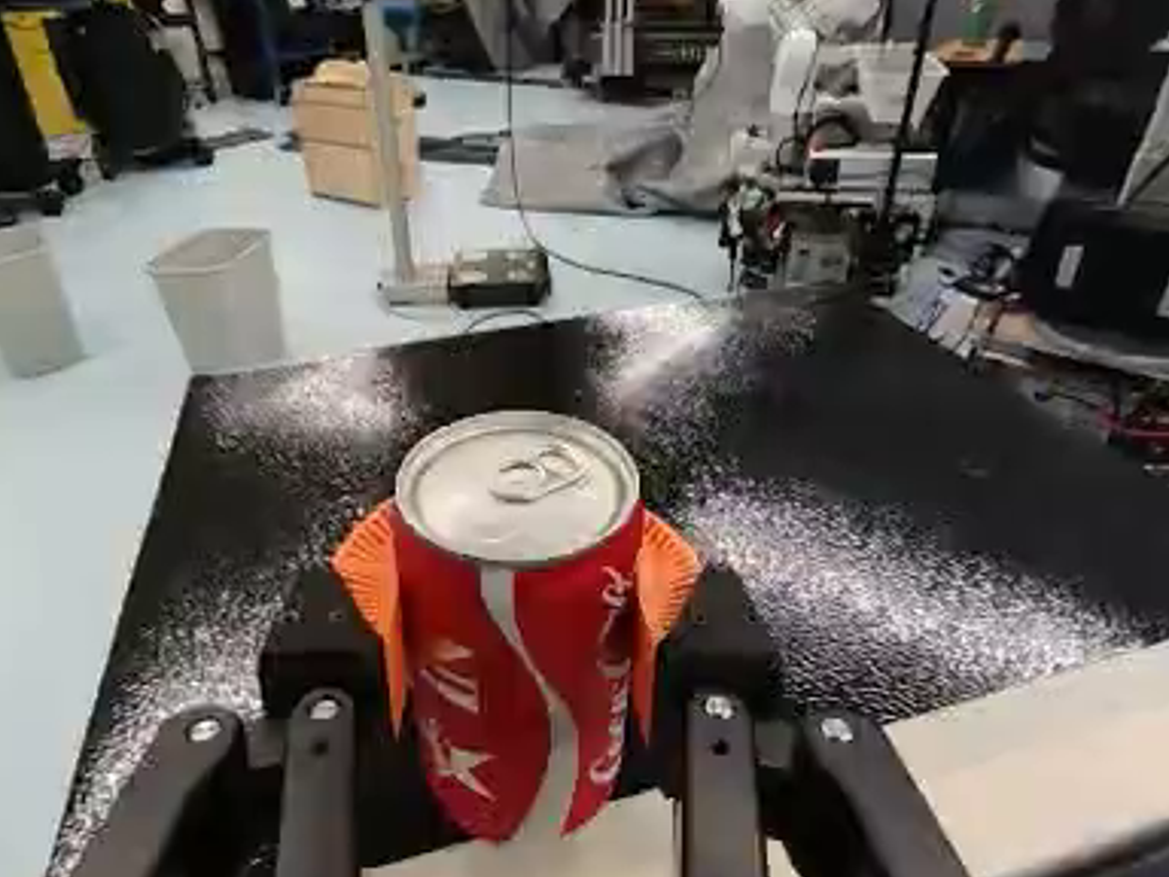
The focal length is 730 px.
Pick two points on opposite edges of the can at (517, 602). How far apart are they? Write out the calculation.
Physical size ≈ 11.2 cm
Opposite edges: (517, 412), (517, 832)
Size in pixels = 832 - 412 = 420 px
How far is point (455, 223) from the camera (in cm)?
331.6
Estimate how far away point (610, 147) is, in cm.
378.2
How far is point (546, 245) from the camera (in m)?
3.018
